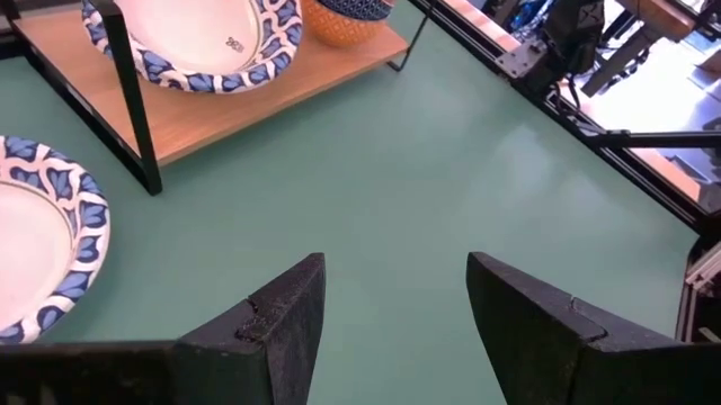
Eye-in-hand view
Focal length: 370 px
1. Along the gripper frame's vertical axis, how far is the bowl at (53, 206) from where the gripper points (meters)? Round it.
Shift 0.04 meters down.
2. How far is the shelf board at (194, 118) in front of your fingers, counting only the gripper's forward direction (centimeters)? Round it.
Roughly 25 centimeters ahead of the tips.
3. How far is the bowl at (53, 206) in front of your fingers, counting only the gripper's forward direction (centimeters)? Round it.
Roughly 17 centimeters ahead of the tips.
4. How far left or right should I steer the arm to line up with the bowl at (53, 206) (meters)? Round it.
0.26 meters to the left.
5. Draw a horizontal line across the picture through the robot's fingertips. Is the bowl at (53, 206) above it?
Yes.
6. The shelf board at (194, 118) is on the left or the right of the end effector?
It's left for the shelf board at (194, 118).
